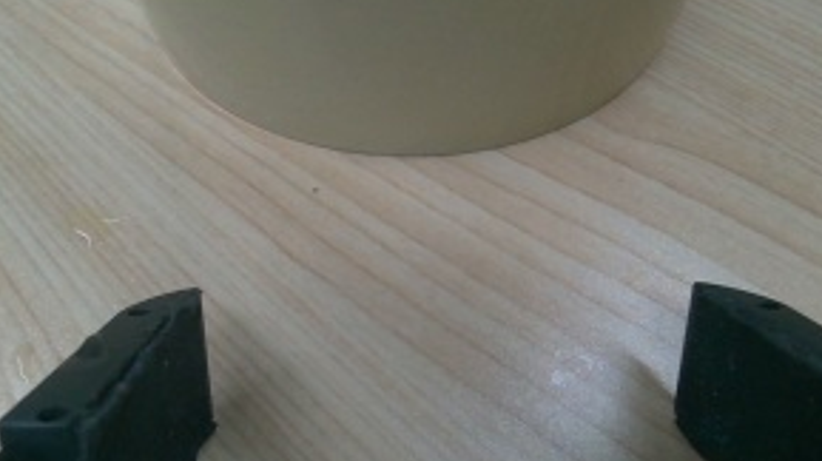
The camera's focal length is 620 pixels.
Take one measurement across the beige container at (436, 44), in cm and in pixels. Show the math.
Actual size ≈ 10.5 cm
Opposite edges: (166, 44), (661, 44)
Size in the image = 661 - 166 = 495 px
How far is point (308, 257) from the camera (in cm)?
11.7
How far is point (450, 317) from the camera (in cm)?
11.1
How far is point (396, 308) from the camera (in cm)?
11.2
